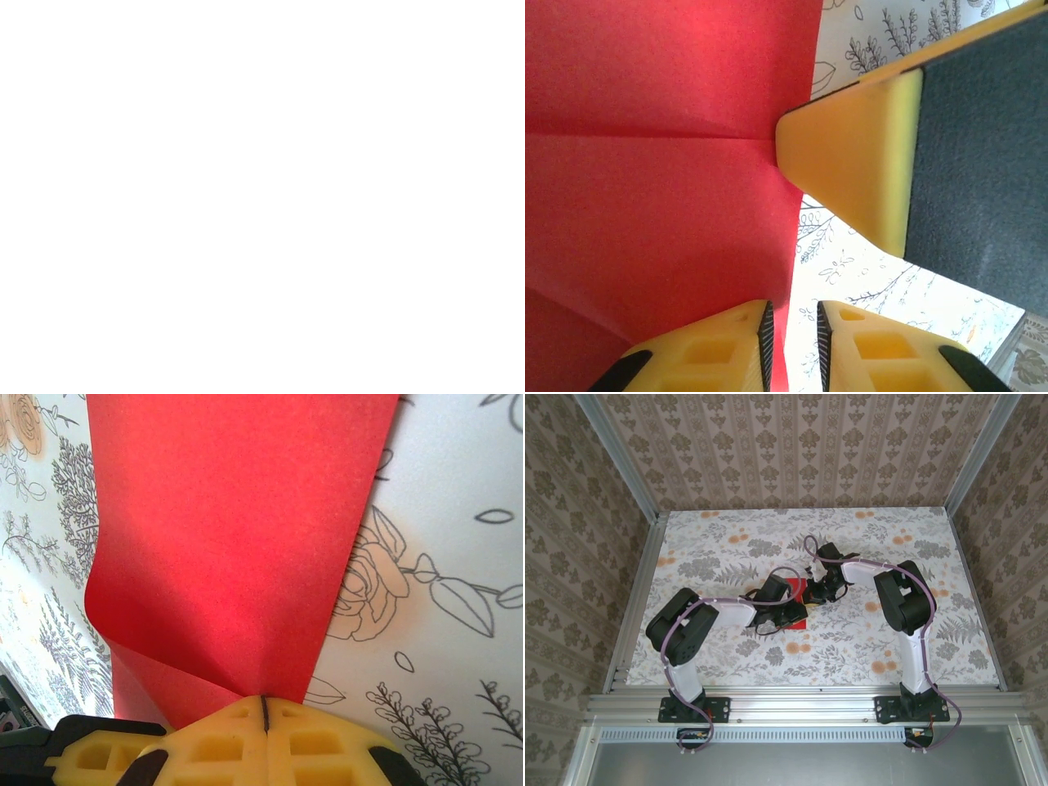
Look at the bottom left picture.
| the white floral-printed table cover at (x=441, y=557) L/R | right |
